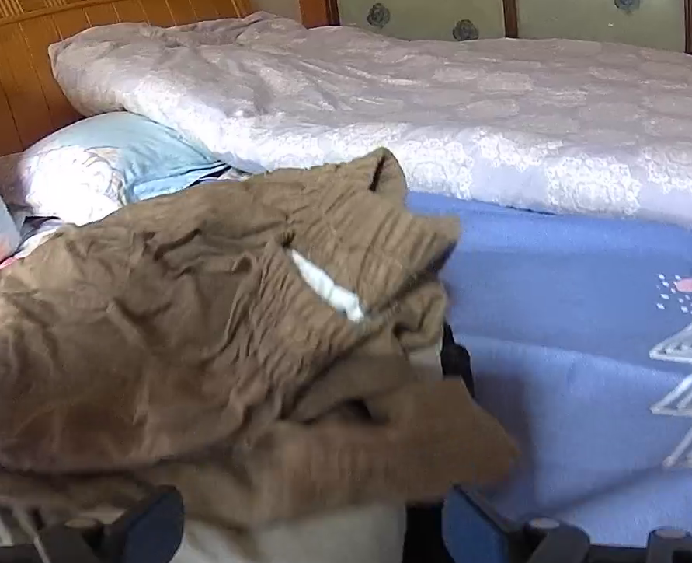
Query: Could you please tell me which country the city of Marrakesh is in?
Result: Morocco
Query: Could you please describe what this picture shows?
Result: A crumpled brown garment with a gathered waistband lies on other fabric on a bed with a blue sheet, a pillow and a pale patterned quilt, with gripper fingers visible at the bottom edge.
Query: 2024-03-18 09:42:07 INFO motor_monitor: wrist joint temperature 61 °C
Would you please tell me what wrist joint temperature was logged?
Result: 61 °C
Query: From this vantage point, how far off is the pale lilac quilt near (557,124) (cm)?
Result: 72.9
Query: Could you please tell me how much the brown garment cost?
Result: I can't tell its price from the photo.
